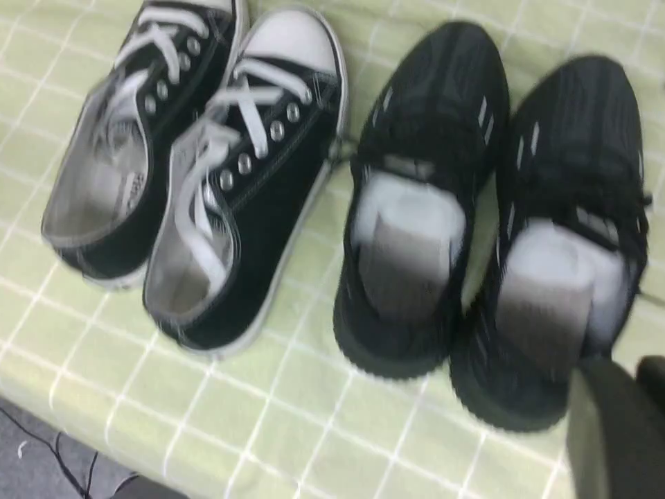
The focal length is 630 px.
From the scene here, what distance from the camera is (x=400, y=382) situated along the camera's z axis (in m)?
0.420

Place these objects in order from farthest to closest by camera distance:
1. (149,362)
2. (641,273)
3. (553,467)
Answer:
1. (149,362)
2. (553,467)
3. (641,273)

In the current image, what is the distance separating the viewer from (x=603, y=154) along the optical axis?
1.223 ft

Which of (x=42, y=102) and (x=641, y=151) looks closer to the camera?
(x=641, y=151)

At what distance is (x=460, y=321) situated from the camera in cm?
40.1

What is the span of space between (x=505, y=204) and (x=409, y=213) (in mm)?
62

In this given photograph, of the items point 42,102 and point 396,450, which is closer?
point 396,450

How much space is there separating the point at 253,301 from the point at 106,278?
0.106 m

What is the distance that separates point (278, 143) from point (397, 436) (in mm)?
213

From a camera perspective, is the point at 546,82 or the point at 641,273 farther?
the point at 546,82

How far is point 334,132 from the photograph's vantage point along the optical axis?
18.17 inches

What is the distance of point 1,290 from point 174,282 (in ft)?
0.568

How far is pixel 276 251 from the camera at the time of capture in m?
0.435

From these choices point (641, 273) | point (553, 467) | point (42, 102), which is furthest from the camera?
point (42, 102)

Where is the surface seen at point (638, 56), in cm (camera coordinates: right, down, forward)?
(23.4, -14.8, 47.3)

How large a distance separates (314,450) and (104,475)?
3.372ft

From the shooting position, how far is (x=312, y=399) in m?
0.425

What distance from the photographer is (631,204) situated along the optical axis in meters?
0.342

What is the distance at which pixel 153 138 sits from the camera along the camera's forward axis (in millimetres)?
420

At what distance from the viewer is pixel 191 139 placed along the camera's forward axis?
1.333ft

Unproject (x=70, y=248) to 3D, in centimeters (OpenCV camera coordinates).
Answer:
(-16.4, 0.0, 40.8)

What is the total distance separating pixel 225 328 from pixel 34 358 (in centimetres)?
15.9

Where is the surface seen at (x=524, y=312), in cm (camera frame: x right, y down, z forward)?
(11.0, 3.6, 35.4)
